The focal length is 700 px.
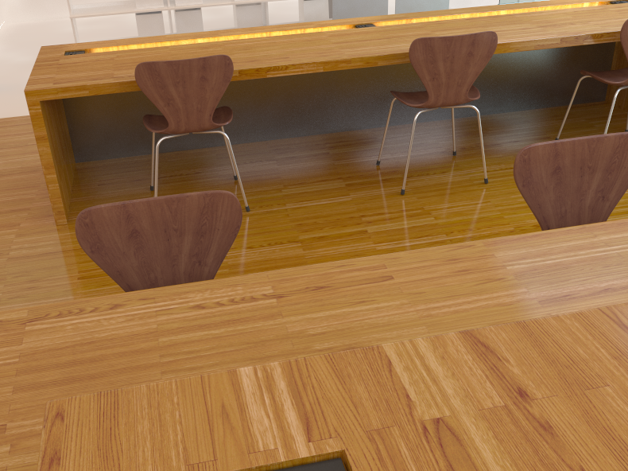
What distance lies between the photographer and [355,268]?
1520 mm

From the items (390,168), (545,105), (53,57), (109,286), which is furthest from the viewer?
(545,105)

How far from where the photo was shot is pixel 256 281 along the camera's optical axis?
148 centimetres

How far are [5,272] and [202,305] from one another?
5.40 ft

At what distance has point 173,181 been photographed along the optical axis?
11.3 ft

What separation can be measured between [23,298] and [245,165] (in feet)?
4.60

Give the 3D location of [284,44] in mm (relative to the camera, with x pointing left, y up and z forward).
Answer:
(139, 884, 3295)

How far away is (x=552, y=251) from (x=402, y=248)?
126 cm

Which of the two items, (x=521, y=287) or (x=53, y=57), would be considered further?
(x=53, y=57)

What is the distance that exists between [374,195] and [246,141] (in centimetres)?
96

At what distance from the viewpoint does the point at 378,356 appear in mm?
651

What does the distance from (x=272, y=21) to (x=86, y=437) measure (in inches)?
368

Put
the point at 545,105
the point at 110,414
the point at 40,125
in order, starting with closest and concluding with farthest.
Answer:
1. the point at 110,414
2. the point at 40,125
3. the point at 545,105

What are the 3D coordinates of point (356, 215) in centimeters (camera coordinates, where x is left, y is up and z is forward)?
(-18, 9, 308)

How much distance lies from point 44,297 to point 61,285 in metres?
0.09

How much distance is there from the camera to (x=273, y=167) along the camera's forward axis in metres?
3.57

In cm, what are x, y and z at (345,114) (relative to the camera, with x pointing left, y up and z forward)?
(-17, 67, 394)

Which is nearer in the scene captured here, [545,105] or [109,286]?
[109,286]

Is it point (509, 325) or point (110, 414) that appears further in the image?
point (509, 325)

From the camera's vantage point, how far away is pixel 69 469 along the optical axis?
1.76 feet

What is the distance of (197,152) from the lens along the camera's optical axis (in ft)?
12.4

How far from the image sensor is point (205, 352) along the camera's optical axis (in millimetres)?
1275

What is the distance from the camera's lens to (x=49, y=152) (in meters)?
2.92
